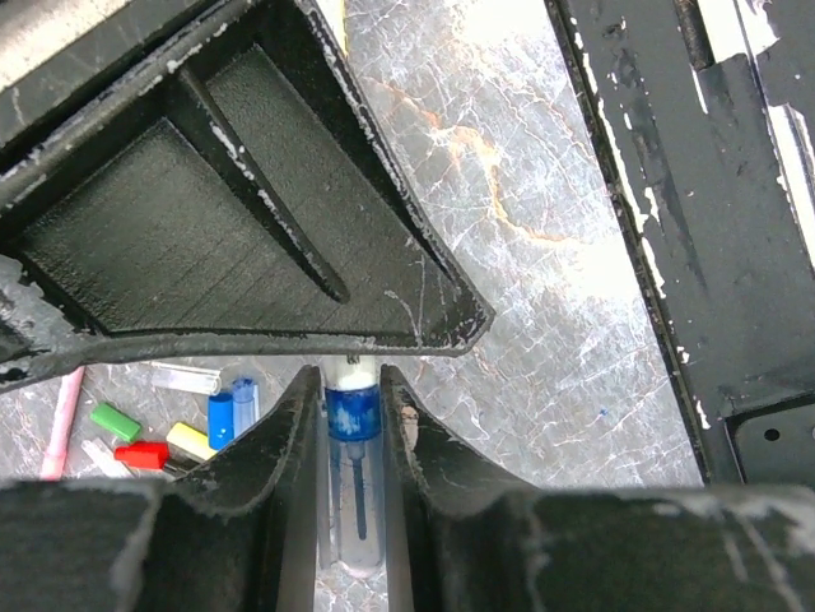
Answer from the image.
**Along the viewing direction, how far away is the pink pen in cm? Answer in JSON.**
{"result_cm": 35.6}

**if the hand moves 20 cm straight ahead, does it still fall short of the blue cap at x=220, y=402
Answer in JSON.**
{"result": false}

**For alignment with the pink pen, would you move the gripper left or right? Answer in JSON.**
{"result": "left"}

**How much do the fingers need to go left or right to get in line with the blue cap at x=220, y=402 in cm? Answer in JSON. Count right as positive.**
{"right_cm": -7.7}

